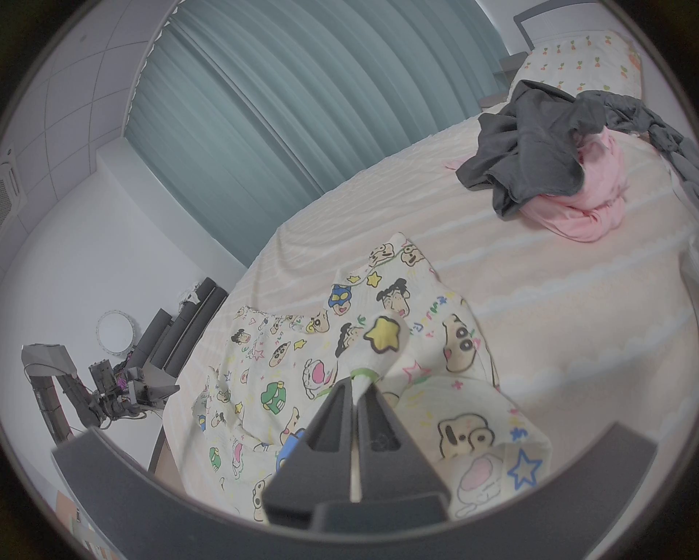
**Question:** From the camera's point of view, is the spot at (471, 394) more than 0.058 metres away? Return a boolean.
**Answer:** true

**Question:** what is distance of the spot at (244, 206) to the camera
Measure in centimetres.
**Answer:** around 171.1 centimetres

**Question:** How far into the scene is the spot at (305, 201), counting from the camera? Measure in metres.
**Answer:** around 1.600 metres

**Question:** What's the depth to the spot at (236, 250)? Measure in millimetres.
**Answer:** around 2194 millimetres

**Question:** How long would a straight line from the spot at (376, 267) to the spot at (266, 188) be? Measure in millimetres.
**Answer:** around 1707 millimetres

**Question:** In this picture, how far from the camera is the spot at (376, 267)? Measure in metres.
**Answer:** around 0.285 metres

